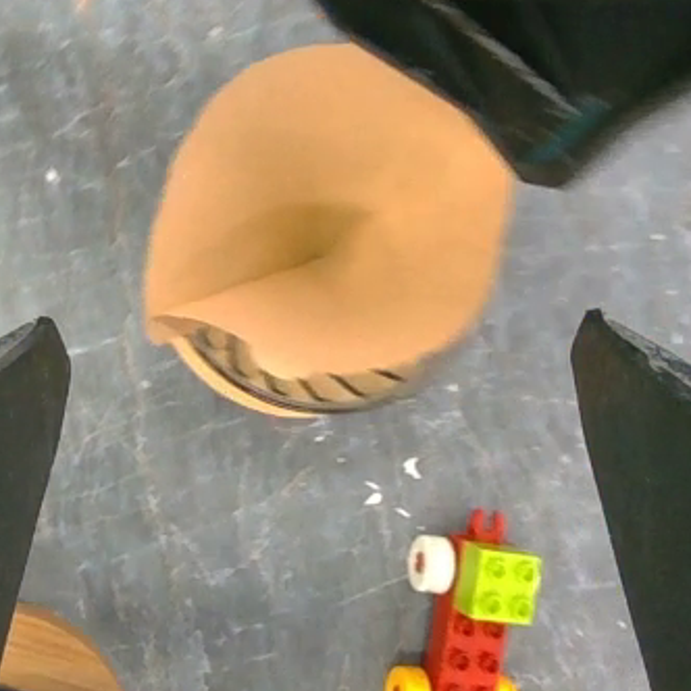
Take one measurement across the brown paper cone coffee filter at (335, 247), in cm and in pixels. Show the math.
Real size ≈ 9.7 cm
Edges: (179, 150), (467, 330)
Size in the image = √((467 − 179)² + (330 − 150)²) = 340 px
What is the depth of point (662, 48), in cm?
12.9
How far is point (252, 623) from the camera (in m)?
0.43
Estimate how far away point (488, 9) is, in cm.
13.7
